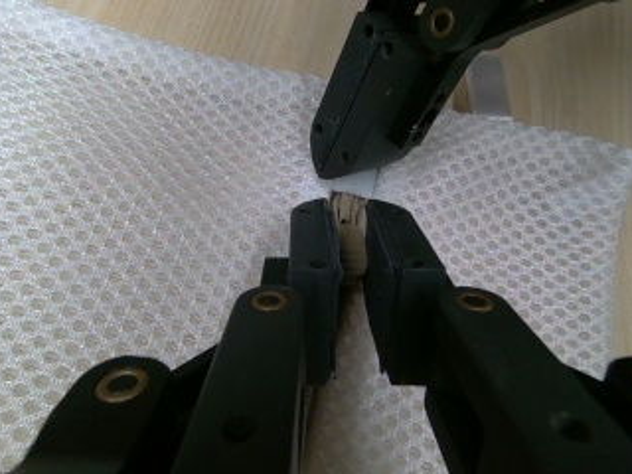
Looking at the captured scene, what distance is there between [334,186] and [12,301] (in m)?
0.084

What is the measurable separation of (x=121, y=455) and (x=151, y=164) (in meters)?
0.086

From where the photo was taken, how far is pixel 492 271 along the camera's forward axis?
12.1 centimetres

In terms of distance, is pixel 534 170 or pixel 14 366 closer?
pixel 14 366

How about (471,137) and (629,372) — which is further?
(471,137)

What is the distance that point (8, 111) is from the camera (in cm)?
11.6

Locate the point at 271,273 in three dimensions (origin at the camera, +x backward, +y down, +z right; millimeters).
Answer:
(-89, 8, -9)

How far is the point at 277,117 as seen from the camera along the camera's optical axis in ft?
0.420

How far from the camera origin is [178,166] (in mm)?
118

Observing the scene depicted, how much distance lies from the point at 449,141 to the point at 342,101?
0.045 metres

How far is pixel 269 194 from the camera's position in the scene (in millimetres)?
119

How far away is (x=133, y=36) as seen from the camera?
129 mm

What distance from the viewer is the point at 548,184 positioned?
5.12 inches

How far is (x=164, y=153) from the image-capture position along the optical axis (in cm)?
11.9

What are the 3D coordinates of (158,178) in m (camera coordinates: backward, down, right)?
(-0.116, -0.016, -0.042)

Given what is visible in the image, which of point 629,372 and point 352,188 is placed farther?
point 352,188

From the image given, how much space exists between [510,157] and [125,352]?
0.121m
